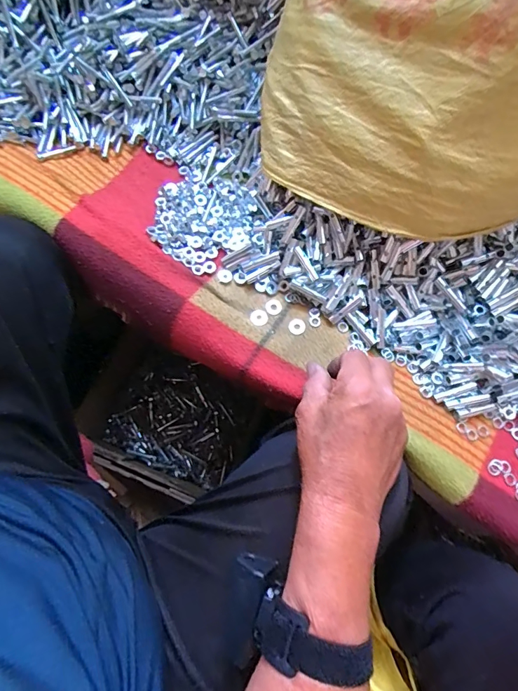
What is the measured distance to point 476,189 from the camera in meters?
0.360

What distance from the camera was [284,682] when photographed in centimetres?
28.0

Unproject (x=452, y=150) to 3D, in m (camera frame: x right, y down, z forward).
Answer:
(0.169, -0.171, 0.345)

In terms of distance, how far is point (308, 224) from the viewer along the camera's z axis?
44.5 cm

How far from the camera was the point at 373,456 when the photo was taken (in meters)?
0.323

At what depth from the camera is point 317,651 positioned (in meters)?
0.281

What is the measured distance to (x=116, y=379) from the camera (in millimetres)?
801

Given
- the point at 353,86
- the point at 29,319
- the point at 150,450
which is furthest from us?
the point at 150,450

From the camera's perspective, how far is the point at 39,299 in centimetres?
46.1

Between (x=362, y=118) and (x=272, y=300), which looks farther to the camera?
(x=272, y=300)

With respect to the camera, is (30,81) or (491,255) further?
(30,81)

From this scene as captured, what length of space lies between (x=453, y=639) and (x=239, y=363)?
31.2 cm

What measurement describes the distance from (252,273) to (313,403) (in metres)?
0.176

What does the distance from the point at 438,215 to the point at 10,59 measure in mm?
543

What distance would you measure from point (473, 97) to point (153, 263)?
0.338m

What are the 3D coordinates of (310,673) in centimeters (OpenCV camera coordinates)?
(3.3, 20.9, 27.7)

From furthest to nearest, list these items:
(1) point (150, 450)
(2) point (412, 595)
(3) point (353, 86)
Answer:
(1) point (150, 450)
(2) point (412, 595)
(3) point (353, 86)

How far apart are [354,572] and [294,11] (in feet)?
1.570

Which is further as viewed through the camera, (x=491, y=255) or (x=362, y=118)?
(x=491, y=255)

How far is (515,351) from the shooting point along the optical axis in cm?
43.8

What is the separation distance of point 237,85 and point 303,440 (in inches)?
16.47

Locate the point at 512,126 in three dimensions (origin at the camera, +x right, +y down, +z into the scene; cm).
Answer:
(21.0, -18.2, 32.6)

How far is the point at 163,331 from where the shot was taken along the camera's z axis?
0.467 m
